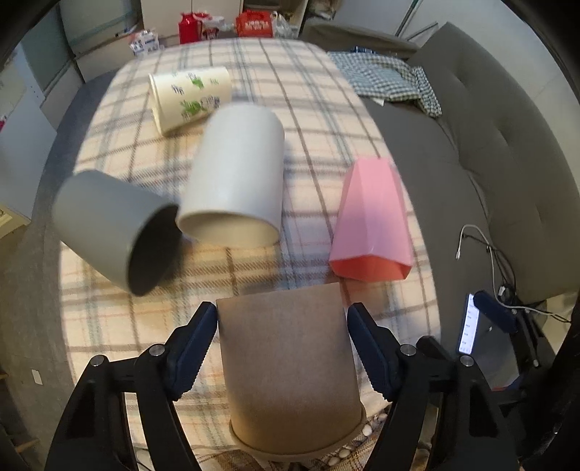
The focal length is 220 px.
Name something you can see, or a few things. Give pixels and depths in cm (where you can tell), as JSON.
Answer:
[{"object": "pink faceted cup", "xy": [370, 221], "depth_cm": 14.5}, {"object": "phone", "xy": [469, 326]}, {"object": "grey cup", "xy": [112, 225], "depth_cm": 10.3}, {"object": "brown paper cup", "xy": [286, 362], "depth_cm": 9.7}, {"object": "printed paper cup", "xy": [189, 94], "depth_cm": 16.0}, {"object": "white cup", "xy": [236, 185], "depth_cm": 12.2}]

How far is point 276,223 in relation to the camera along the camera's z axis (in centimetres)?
13.7

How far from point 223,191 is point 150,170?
0.417ft

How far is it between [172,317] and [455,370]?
18.6 cm

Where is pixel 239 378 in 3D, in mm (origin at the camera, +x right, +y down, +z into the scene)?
(-21, 66, 98)

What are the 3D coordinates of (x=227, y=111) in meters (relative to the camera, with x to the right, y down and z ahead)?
(-0.041, -0.102, 0.141)

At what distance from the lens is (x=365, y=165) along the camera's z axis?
0.567 feet

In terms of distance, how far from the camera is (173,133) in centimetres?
20.0

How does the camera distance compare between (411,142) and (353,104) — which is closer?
(353,104)

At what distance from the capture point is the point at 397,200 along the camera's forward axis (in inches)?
6.06

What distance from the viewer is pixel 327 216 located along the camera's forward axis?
0.664ft

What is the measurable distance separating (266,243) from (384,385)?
12.9cm

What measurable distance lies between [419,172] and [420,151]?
0.324ft

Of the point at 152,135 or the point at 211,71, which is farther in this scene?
the point at 152,135

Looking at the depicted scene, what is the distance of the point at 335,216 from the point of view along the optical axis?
204 millimetres

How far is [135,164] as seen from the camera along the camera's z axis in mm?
183

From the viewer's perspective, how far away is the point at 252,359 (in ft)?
0.327

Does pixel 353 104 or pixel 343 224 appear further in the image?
pixel 353 104
